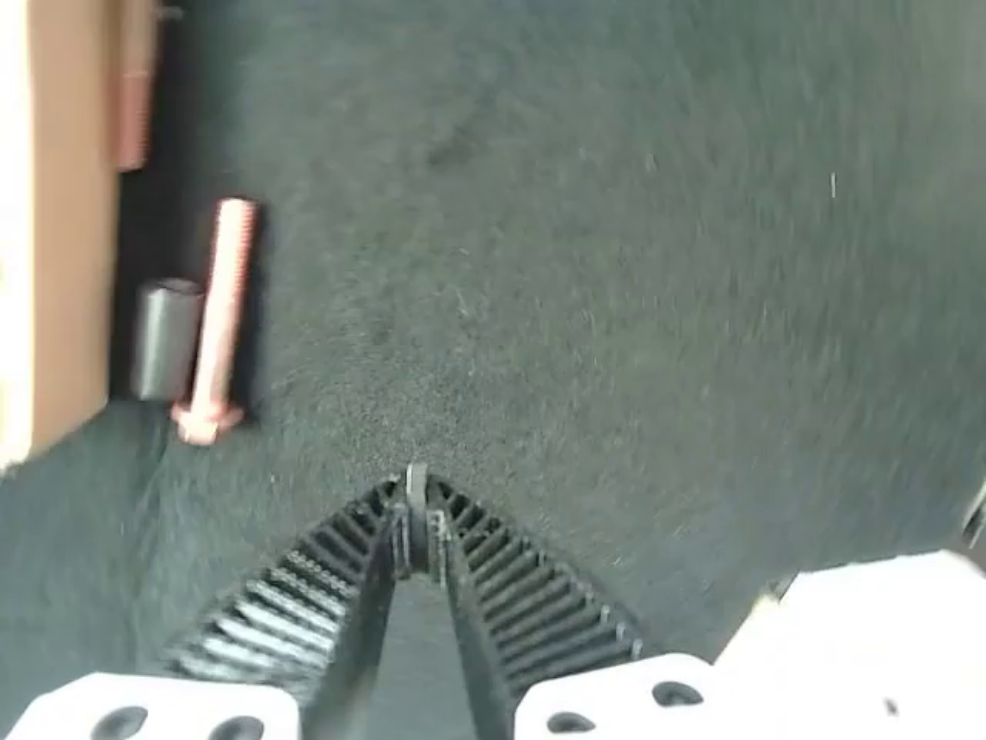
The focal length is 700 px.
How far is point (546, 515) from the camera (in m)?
0.239
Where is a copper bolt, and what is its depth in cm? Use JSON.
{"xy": [207, 415], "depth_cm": 21.7}
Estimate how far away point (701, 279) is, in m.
0.205
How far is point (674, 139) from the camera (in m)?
0.190
